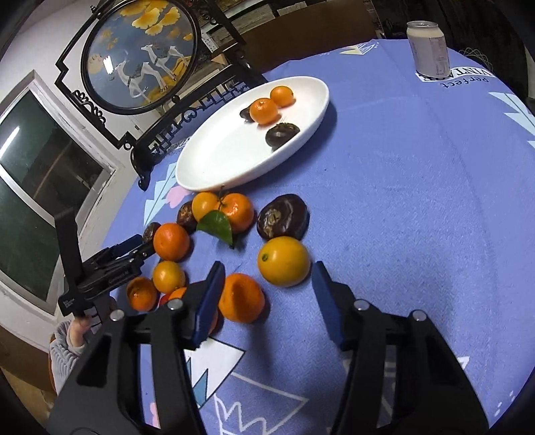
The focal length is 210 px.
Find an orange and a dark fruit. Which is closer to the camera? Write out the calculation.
Orange: at (171, 239), depth ≈ 20.7 cm
Dark fruit: at (285, 216), depth ≈ 16.1 cm
Compare the depths: 16.1 < 20.7
Closer: dark fruit
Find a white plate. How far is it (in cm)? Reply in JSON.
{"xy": [229, 153], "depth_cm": 29.6}
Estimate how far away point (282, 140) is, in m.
0.214
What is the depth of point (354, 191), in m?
0.165
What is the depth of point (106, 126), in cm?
96.3
